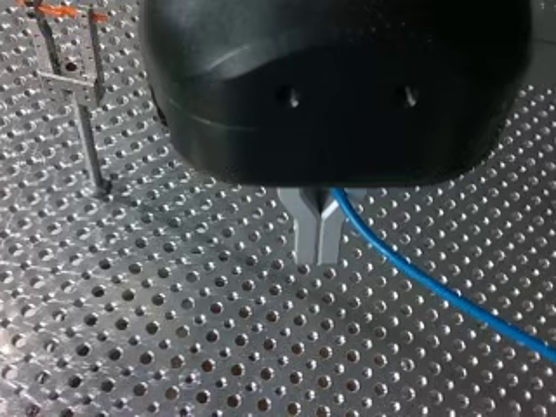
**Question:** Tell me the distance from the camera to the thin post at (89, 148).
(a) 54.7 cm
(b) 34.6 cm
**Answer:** b

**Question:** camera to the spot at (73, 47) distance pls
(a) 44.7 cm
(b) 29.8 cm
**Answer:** a

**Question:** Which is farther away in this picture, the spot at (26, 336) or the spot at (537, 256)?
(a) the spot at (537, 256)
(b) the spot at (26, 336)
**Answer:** a

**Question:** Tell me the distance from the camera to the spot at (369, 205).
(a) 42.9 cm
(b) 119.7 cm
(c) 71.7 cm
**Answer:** a

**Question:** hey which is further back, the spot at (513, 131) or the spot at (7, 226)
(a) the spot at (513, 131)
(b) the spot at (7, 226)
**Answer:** a

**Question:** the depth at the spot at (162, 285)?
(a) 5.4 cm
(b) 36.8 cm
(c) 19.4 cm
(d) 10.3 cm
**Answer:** b

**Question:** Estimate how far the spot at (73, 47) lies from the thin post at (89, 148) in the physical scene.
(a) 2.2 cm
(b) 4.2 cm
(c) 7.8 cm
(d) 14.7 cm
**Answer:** d

